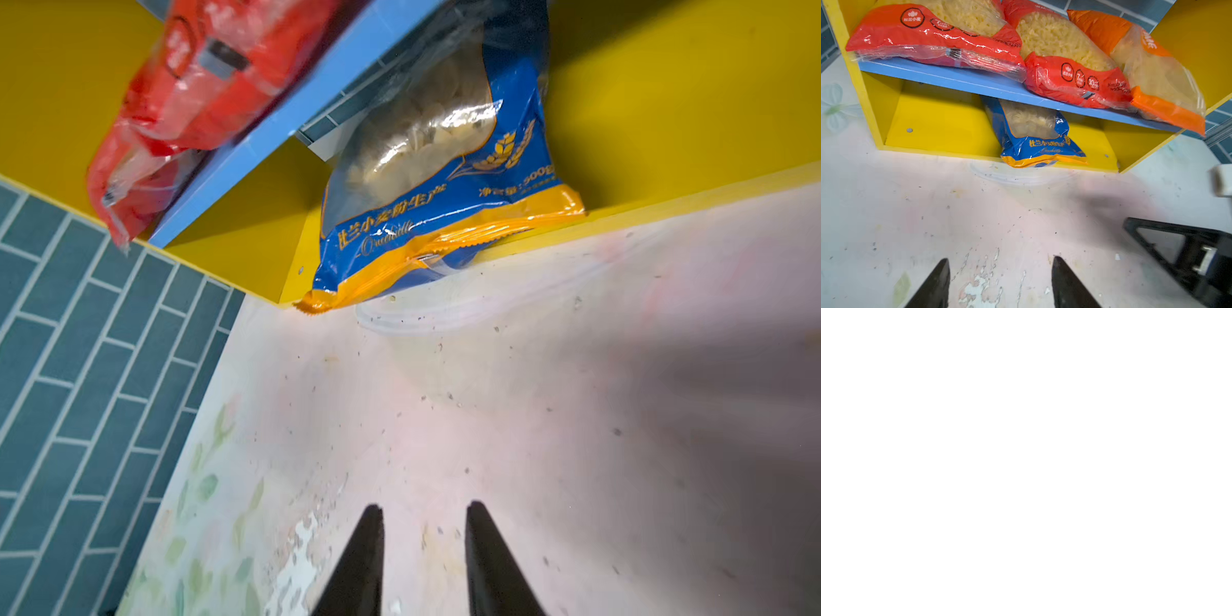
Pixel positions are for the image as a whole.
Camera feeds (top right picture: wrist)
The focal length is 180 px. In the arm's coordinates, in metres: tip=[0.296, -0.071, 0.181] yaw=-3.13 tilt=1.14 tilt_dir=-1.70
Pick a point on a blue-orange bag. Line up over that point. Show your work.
Blue-orange bag: pixel (1037, 138)
Going straight down, the gripper lands at: (955, 293)
Offset right in the picture ≈ 0.097 m
Offset up in the picture ≈ 0.193 m
Picture right, in the arm's axes = (cos(yaw), sin(yaw)) = (cos(-3.13), sin(-3.13)) = (-1.000, -0.012)
Picture up, in the arm's axes = (-sin(yaw), cos(yaw)) = (0.012, -1.000)
Move = offset right × picture right + offset up × picture up = 0.097 × (-1.000, -0.012) + 0.193 × (0.012, -1.000) = (-0.095, -0.194) m
Target = tip + move = (0.296, -0.071) + (-0.095, -0.194) = (0.201, -0.265) m
Distance to move = √((-0.095)² + (-0.194)²) = 0.216 m
Lined up already (within 0.02 m)? 0.216 ≥ 0.02, so no
